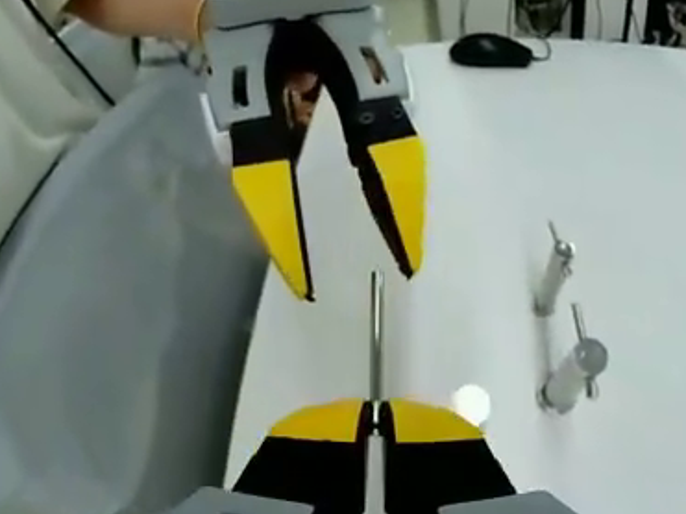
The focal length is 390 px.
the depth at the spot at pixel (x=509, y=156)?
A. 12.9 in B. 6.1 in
A. 12.9 in

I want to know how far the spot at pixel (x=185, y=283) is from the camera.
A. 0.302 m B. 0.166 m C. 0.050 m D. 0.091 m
A. 0.302 m

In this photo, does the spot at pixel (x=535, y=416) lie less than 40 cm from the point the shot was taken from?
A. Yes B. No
A. Yes

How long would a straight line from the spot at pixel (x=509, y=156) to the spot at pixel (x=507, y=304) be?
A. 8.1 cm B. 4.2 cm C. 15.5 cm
C. 15.5 cm

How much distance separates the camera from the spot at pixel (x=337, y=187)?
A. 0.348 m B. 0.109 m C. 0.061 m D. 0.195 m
A. 0.348 m

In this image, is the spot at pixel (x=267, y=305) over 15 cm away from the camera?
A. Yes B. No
A. Yes

